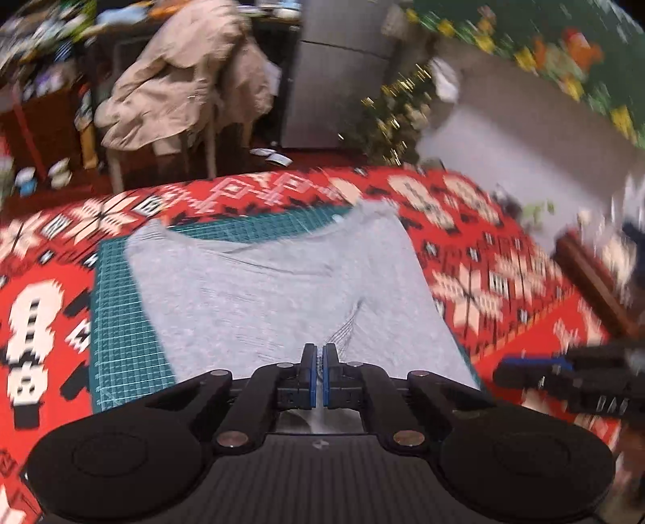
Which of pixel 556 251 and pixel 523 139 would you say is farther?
pixel 523 139

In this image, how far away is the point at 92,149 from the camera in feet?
3.528

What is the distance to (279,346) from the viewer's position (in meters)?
0.197

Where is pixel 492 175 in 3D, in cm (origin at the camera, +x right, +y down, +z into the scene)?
(69.9, -43.5, 103.3)

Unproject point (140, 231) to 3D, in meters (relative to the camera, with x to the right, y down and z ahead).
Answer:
(-0.164, -0.046, 0.234)

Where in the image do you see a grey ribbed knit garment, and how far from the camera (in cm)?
(282, 290), 23.3 cm

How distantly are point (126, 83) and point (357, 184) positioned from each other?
0.879m

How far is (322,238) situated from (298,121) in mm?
1347

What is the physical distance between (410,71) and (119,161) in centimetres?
127.4

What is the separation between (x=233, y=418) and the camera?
0.221ft

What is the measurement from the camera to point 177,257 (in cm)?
22.5

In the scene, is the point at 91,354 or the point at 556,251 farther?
the point at 556,251

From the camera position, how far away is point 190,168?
1.265 meters

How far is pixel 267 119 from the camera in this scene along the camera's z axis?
4.638 feet

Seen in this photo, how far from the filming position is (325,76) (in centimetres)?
121.0

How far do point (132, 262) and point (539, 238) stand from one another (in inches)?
46.63

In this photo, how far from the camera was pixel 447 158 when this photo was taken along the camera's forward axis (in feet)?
4.016

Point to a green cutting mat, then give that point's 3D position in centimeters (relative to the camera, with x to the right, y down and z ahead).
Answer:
(121,323), at (-15.8, 3.2, 19.7)

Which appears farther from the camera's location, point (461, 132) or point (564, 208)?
point (461, 132)
